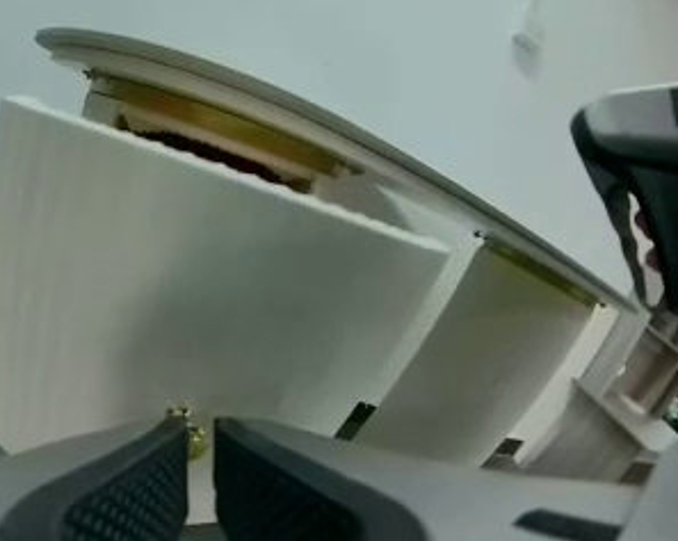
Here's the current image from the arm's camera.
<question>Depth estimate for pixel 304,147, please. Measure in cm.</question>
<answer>That's 34.3 cm.</answer>
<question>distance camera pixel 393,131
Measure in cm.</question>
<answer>It's roughly 93.4 cm from the lens.</answer>
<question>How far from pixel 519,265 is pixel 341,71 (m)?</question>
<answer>Looks like 0.610 m.</answer>
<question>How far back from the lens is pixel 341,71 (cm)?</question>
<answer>Estimated at 84.1 cm.</answer>
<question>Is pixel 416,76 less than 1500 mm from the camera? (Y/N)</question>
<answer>Y</answer>
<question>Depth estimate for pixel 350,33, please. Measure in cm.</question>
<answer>81.4 cm from the camera.</answer>
